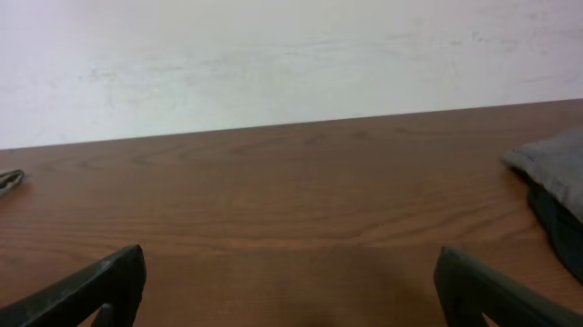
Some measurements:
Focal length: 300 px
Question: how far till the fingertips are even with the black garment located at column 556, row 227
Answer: Around 6.7 inches

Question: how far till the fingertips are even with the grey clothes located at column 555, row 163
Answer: Around 9.4 inches

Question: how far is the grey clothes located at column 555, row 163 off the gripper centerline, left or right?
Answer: Right by 12.2 inches

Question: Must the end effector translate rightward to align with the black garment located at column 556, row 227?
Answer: Yes

